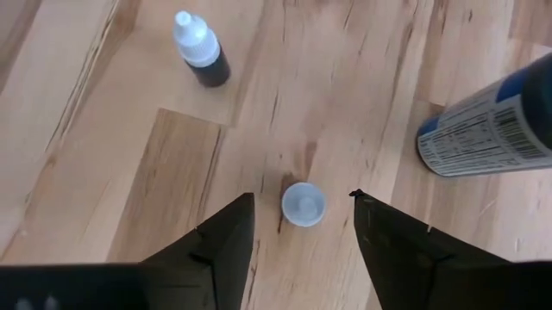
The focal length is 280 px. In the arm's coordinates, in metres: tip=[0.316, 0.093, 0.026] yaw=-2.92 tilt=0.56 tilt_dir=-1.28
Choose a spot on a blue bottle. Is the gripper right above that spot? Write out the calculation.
Blue bottle: at (487, 129)
Going straight down, the gripper lands at: (306, 203)
Gap right in the image ≈ 0.062 m
Gap up in the image ≈ 0.024 m
Image right, in the arm's axes = (cos(yaw), sin(yaw)) = (cos(-2.92), sin(-2.92)) = (-0.976, -0.220)
Image up, in the arm's axes = (-sin(yaw), cos(yaw)) = (0.220, -0.976)
Move = gap right * image right + gap up * image up = 0.062 * (-0.976, -0.220) + 0.024 * (0.220, -0.976) = (-0.055, -0.037) m
Target = tip + move = (0.316, 0.093) + (-0.055, -0.037) = (0.261, 0.056) m
Distance to move = sqrt((-0.055)^2 + (-0.037)^2) = 0.066 m
Lined up (within 0.02 m)? 0.066 >= 0.02, so no
